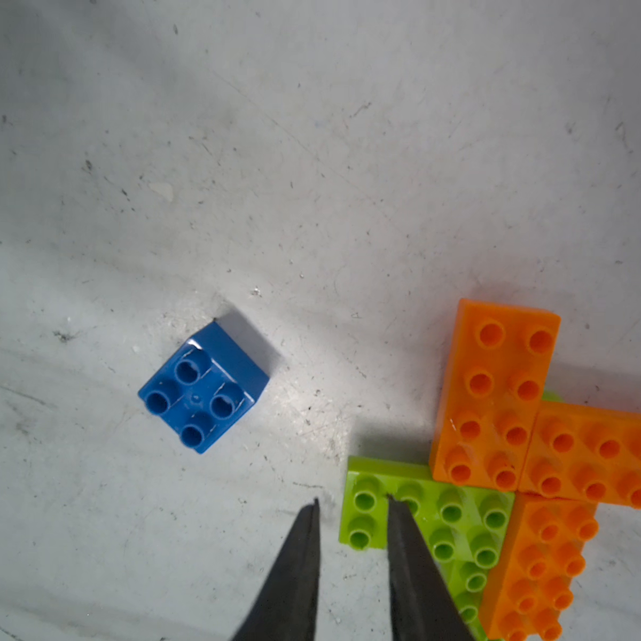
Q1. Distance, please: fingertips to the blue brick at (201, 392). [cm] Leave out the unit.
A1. 7.0

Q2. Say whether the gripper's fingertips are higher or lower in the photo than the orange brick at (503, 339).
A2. Lower

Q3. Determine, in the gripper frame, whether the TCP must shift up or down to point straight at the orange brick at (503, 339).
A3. up

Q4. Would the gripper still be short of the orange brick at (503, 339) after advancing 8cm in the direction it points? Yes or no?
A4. No

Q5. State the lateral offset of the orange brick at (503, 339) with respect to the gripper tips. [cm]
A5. 4.7 to the right

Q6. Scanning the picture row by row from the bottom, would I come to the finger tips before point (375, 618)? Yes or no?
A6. No

